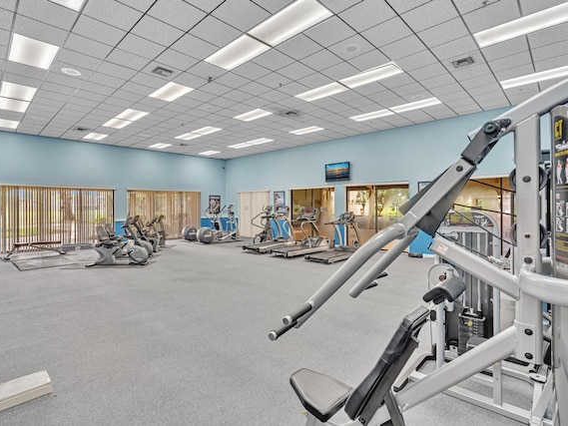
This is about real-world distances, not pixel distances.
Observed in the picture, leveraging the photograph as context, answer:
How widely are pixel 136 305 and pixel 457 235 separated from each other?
4018 mm

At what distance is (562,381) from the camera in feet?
3.69

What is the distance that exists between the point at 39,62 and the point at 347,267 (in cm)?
615

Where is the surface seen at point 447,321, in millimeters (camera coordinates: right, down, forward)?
(1455, 968, 2874)

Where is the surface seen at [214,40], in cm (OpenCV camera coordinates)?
(-95, -235, 437)

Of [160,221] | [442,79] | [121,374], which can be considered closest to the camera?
[121,374]

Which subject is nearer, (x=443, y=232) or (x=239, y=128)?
(x=443, y=232)

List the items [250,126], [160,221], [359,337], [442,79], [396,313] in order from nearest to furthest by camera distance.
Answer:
[359,337] < [396,313] < [442,79] < [250,126] < [160,221]

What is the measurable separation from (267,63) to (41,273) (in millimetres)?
5948

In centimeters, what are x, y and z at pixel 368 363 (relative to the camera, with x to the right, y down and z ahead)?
(72, 128, 274)

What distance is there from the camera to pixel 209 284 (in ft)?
18.0

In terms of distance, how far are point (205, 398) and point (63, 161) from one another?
1064cm

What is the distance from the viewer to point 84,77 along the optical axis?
554 cm

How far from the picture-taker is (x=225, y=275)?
20.2 ft

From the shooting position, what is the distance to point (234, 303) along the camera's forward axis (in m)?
4.40

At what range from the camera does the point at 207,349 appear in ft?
9.86

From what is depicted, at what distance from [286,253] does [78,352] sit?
18.8ft

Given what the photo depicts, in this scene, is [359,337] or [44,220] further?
[44,220]

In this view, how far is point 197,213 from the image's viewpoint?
44.8 feet

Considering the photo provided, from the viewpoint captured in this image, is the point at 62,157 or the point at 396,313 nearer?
the point at 396,313

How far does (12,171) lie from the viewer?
9.30 metres

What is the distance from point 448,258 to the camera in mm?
1193

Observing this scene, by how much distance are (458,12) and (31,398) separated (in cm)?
547
